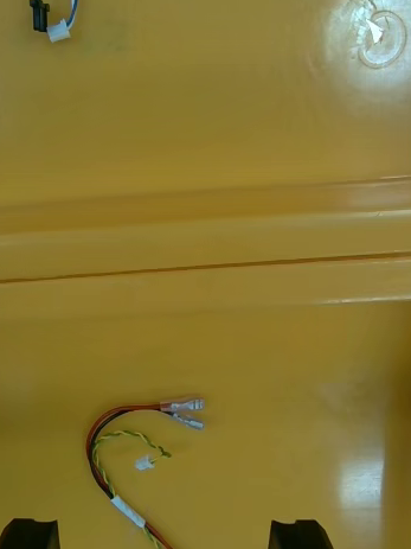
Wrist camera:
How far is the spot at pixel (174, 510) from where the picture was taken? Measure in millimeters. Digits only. 248
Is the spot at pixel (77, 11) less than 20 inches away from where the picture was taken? yes
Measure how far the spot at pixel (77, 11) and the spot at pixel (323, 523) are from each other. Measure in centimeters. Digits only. 28.0
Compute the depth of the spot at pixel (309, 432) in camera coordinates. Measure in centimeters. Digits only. 24.2
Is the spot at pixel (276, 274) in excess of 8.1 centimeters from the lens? yes
